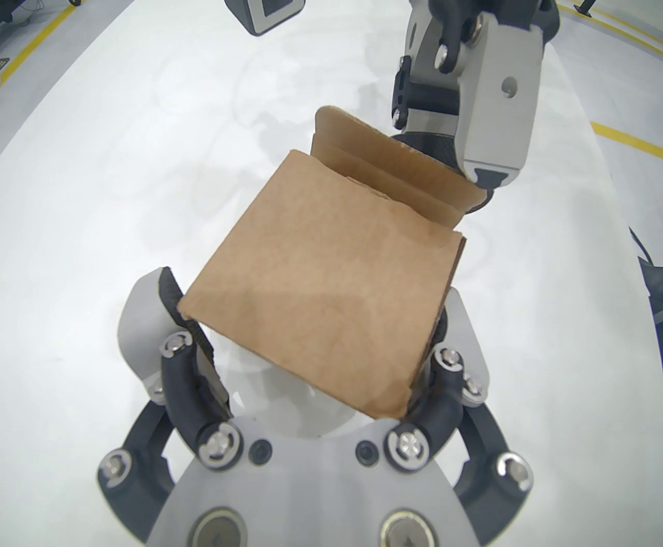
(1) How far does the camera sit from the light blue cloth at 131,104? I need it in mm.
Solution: not visible
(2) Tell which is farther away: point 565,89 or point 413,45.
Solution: point 565,89
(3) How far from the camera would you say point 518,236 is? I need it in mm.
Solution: 205mm
